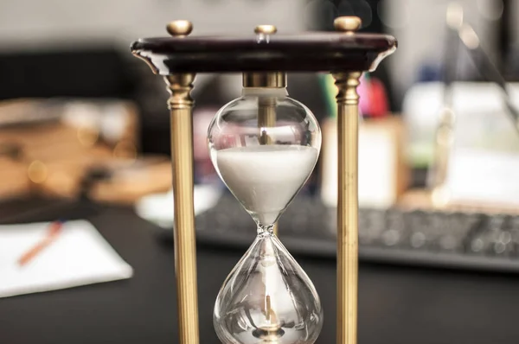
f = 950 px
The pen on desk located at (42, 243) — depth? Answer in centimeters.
roughly 108.2 centimeters
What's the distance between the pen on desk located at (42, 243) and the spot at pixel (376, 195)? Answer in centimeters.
roughly 45.9 centimeters
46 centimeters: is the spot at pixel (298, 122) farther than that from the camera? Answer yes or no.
yes
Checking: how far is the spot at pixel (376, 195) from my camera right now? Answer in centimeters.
roughly 129.1 centimeters
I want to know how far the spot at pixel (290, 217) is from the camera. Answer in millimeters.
roughly 1113 millimeters
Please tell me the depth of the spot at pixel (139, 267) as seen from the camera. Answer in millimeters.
roughly 993 millimeters
